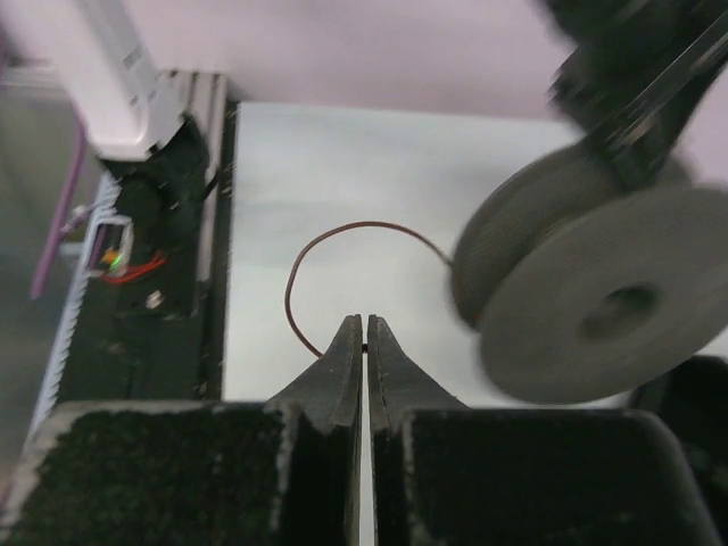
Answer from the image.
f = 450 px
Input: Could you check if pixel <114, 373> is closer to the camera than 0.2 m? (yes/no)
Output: No.
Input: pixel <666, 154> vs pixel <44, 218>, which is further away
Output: Pixel <44, 218>.
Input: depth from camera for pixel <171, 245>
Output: 0.463 m.
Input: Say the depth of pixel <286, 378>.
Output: 0.430 m.
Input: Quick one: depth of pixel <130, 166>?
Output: 0.370 m.
